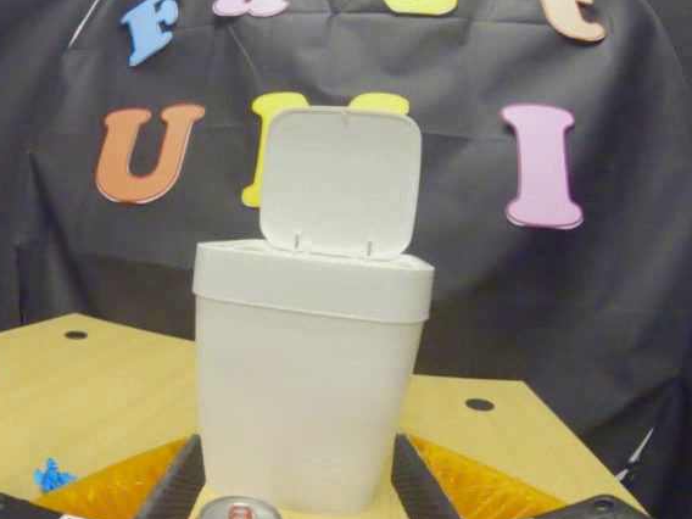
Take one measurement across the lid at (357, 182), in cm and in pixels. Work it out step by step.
Real size ≈ 19.5 cm
Edges: (263, 175), (418, 188)
Size in pixels = sqrt((418 - 263)^2 + (188 - 175)^2) = 156 px
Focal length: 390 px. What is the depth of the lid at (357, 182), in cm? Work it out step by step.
Distance = focal length * real size / size in pixels = 390 * 19.5 / 156 = 48.8 cm
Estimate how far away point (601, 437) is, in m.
0.654
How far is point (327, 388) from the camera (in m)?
0.306
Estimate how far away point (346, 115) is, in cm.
44.5
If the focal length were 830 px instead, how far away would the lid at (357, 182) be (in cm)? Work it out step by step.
Distance = focal length * real size / size in pixels = 830 * 19.5 / 156 = 103.8 cm
